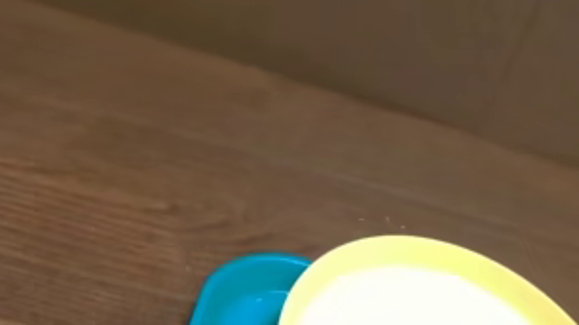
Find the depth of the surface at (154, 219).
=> approx. 38.1 cm
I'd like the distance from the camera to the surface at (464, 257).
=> approx. 36.0 cm
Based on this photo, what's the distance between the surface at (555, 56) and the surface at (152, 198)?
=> approx. 40.4 cm
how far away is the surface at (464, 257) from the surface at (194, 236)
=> approx. 16.3 cm
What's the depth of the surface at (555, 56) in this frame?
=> approx. 57.7 cm
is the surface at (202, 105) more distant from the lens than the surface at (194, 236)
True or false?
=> true
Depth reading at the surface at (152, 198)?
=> approx. 40.0 cm
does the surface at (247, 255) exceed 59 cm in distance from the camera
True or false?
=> false
